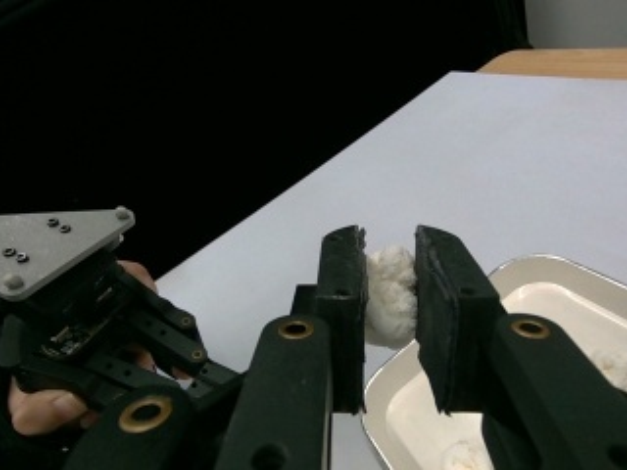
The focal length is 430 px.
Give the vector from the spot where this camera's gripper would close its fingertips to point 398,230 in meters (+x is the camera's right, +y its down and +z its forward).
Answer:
(0.056, -0.011, 0.257)

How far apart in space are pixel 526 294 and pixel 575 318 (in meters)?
0.033

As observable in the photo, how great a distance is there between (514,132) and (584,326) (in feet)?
0.776

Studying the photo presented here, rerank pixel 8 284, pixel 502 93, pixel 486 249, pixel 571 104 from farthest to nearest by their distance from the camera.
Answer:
pixel 502 93 > pixel 571 104 > pixel 486 249 > pixel 8 284

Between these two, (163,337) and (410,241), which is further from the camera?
(410,241)

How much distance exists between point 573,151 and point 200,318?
0.362 meters

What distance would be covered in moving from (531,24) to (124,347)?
1122 mm

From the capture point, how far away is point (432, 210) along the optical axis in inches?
14.47

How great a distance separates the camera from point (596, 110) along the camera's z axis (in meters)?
0.354

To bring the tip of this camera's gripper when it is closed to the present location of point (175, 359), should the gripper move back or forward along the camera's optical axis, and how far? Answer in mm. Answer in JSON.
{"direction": "forward", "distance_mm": 116}

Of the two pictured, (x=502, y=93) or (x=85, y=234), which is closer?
(x=85, y=234)

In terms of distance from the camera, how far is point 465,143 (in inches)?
16.62

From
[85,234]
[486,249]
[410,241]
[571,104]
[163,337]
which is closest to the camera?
[85,234]

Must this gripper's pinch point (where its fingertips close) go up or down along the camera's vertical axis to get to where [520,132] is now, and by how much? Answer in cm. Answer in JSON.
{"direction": "up", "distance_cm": 10.5}

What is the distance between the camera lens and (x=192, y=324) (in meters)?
0.241

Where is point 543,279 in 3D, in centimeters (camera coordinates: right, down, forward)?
(14.0, 2.7, 24.7)

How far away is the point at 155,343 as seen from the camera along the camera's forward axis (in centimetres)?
22.7

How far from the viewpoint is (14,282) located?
0.594 feet

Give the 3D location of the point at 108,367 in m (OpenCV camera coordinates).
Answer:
(-0.099, 0.064, 0.216)

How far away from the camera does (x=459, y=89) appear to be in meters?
0.532

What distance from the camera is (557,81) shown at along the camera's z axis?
0.426 meters

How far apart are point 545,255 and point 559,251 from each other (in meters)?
0.031

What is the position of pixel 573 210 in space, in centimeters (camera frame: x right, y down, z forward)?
(18.3, -1.7, 28.3)

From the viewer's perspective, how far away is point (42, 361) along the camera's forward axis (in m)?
0.208

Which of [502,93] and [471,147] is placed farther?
[502,93]

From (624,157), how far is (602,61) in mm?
212

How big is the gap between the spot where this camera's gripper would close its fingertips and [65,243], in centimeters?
15.4
